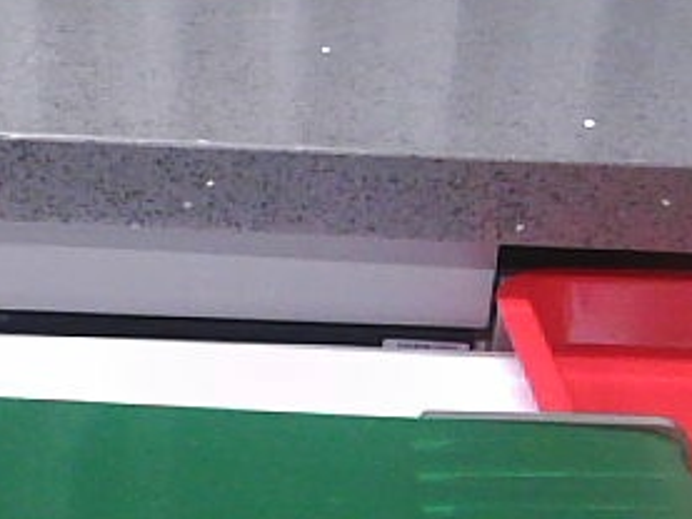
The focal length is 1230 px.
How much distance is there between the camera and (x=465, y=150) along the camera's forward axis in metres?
0.512

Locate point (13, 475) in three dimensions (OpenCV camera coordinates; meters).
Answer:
(-0.088, 0.057, 0.319)

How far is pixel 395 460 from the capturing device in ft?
1.114

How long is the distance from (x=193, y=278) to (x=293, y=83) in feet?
0.353

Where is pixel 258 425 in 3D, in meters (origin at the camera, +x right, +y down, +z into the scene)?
(-0.025, 0.048, 0.350)

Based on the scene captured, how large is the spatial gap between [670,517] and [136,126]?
0.285 metres

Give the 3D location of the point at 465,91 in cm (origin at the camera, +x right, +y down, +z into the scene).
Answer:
(5.5, -7.8, 58.4)

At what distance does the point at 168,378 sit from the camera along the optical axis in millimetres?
517

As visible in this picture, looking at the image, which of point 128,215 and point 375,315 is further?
point 375,315

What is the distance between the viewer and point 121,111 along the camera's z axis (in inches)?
20.90

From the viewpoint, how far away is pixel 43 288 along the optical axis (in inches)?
21.23

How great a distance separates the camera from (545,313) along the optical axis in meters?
0.545

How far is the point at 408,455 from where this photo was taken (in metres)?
0.341

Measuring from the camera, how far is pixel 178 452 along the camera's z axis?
33.4 centimetres

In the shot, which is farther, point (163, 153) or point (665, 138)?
point (665, 138)

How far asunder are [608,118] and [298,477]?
0.946 ft

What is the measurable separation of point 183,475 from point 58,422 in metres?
0.044

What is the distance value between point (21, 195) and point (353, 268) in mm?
146

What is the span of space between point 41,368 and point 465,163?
198 millimetres

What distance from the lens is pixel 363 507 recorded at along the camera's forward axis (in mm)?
318
